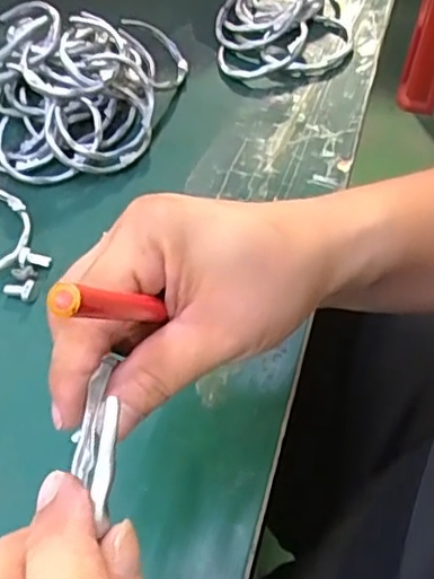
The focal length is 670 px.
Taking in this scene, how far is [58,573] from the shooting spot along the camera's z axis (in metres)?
0.151

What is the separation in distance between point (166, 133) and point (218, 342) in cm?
24.9

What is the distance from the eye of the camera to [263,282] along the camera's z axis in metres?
0.229

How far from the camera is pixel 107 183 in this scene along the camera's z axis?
0.423m

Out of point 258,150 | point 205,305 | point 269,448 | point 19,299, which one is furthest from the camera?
point 258,150

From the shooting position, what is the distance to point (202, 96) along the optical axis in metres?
0.455

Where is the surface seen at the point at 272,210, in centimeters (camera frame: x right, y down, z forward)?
(2.0, -2.9, 24.2)

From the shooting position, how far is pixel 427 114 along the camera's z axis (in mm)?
1439

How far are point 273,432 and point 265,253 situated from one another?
0.410 ft

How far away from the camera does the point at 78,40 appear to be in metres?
0.431

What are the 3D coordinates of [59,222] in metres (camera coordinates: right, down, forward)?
(-0.096, -0.042, 0.414)

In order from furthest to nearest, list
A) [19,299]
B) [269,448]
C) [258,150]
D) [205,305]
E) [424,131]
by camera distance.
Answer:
1. [424,131]
2. [258,150]
3. [19,299]
4. [269,448]
5. [205,305]

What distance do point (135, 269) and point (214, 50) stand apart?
30.4 cm

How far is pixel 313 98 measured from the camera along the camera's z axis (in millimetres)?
444

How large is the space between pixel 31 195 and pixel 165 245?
0.224 m

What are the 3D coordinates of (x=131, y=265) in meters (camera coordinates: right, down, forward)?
(-0.028, -0.008, 0.222)

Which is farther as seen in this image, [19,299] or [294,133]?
[294,133]

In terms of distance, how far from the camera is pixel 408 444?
46.2 cm

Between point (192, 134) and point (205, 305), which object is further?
point (192, 134)

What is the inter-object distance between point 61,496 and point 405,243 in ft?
0.530

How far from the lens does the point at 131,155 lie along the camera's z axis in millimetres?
422

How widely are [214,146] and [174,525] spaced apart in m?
0.237
